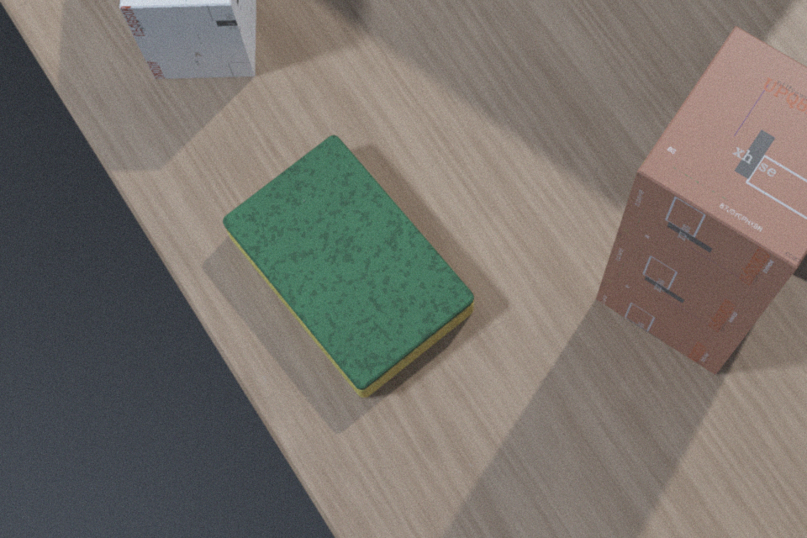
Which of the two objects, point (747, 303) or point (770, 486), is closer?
point (747, 303)

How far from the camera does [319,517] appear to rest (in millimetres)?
1588

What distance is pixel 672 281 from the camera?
660mm

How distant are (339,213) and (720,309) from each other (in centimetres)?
20.1

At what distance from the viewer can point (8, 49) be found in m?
1.755

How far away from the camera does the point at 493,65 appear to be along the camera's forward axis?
2.610ft

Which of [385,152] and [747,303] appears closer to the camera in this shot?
[747,303]

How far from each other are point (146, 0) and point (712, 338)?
1.028 feet

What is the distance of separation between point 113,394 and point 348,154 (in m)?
0.944

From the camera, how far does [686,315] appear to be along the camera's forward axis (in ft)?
2.266

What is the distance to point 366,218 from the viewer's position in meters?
0.747

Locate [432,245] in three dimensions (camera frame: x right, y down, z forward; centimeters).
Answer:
(1.5, -1.2, 76.9)

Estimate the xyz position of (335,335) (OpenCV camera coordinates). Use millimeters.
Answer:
(-33, 33, 731)

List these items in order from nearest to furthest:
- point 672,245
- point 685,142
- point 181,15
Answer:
point 685,142 → point 672,245 → point 181,15

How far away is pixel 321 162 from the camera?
2.480 feet

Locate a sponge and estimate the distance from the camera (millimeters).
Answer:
(349,265), 740 millimeters

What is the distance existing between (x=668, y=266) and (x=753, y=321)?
43 mm

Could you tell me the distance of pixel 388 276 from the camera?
2.421ft
